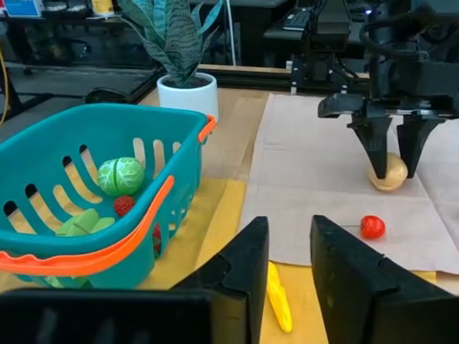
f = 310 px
1. If this photo were flipped top-to-bottom, would the green cabbage-like toy @ (x=120, y=171) be to the right or left of the tan toy potato?
Left.
2. Suppose the tan toy potato is pushed on its right side, camera view. Does it slide toward the green cabbage-like toy @ (x=120, y=171)?
Yes.
3. Is the small red toy @ (x=373, y=225) closest to the right or left edge of the photo?
Right.
